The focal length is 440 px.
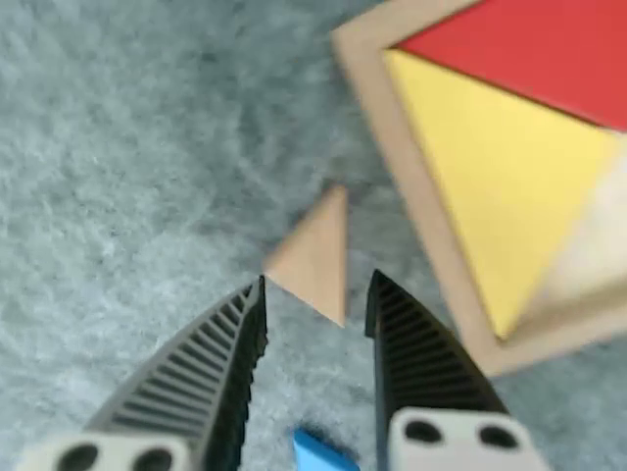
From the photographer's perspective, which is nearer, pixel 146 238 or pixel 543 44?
pixel 543 44

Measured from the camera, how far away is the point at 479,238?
118 millimetres

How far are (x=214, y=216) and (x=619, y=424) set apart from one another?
16.5 centimetres

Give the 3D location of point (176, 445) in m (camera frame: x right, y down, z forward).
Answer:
(-0.020, 0.033, 0.069)

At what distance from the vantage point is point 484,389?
85mm

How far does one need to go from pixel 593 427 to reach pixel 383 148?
5.43 inches

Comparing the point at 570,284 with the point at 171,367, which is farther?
the point at 570,284

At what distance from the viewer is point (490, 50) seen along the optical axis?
0.099 metres

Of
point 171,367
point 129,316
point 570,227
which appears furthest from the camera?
point 129,316

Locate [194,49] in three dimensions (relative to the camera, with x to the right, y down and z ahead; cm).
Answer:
(-2.6, -4.3, 10.8)

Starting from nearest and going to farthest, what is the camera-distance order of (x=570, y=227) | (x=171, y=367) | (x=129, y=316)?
1. (x=171, y=367)
2. (x=570, y=227)
3. (x=129, y=316)

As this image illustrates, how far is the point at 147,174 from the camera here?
12.0 centimetres

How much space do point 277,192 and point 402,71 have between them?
0.143ft

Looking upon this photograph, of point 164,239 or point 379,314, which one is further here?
point 164,239

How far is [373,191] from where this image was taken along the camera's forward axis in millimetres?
121

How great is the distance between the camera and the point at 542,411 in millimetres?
158

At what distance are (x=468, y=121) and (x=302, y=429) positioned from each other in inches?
4.62

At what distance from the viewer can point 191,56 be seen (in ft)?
0.355

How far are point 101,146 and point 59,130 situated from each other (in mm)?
11

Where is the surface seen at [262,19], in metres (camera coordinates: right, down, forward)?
(-0.010, -0.049, 0.105)

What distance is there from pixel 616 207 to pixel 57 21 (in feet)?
0.496

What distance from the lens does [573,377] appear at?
15.1cm

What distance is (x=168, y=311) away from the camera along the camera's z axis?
0.452 ft
